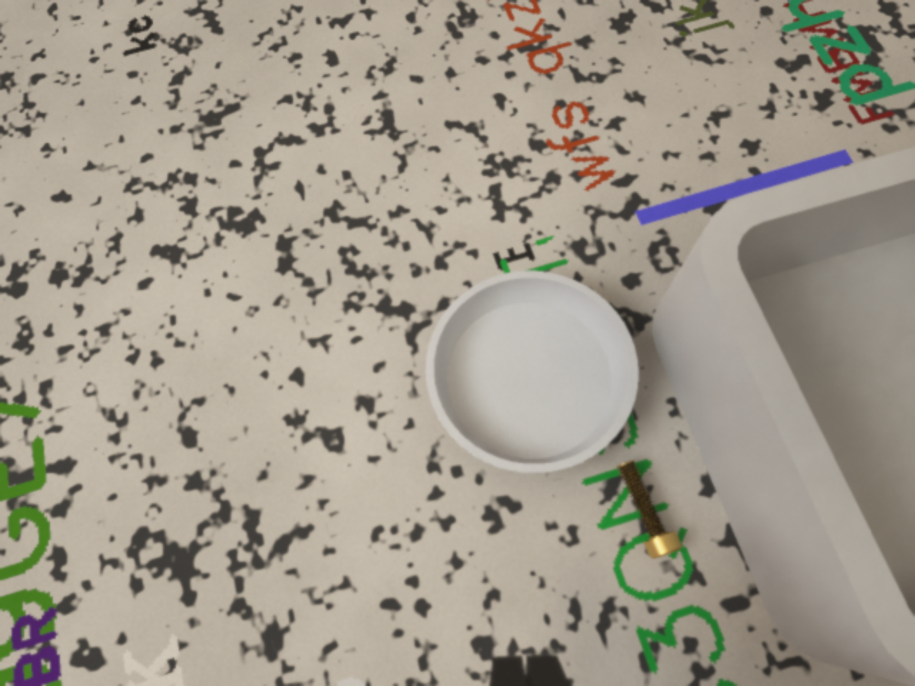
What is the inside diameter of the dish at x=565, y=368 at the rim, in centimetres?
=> 4.7
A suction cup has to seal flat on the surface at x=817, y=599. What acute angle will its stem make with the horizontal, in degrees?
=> 0
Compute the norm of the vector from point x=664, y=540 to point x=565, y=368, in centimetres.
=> 4.7
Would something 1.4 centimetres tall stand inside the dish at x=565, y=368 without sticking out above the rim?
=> No.
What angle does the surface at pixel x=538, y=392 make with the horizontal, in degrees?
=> 0
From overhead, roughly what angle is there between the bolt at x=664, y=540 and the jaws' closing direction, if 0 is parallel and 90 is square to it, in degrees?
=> 71
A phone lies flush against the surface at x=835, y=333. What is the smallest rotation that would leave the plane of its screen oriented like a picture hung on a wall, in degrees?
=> 90
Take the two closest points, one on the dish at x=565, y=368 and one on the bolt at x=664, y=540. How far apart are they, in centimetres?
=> 0.6
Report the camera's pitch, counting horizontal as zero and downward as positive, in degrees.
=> 70
